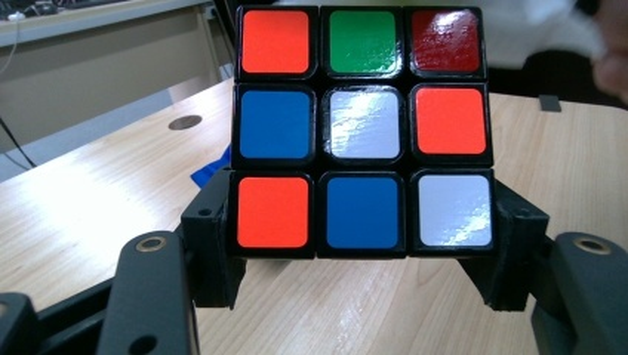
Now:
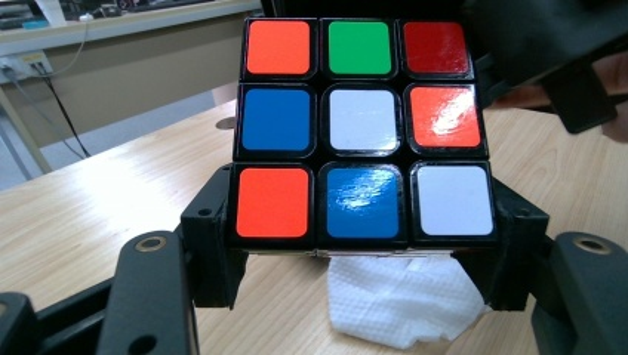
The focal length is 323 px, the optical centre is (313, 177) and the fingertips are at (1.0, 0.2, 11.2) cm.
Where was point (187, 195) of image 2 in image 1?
[142, 201]
